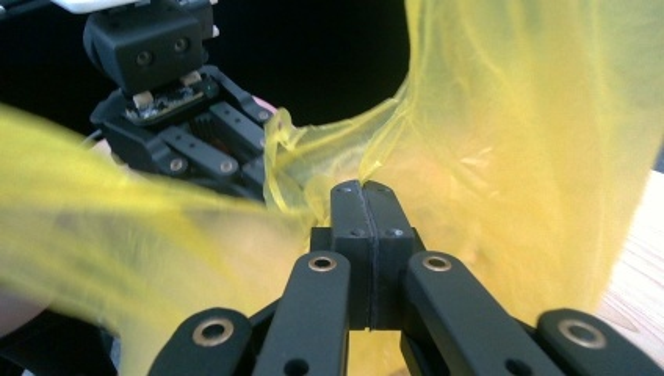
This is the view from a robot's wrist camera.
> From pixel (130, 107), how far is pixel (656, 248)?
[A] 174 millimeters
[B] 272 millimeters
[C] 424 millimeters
C
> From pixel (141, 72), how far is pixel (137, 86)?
8 millimeters
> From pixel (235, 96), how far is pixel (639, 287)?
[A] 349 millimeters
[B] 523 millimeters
A
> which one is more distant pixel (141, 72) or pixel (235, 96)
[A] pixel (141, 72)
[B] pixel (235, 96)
B
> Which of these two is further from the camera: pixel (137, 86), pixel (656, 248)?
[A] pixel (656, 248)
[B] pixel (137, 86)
A
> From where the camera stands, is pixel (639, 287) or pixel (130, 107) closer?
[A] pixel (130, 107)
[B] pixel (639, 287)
A
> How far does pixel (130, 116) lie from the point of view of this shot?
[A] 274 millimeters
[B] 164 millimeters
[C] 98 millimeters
B
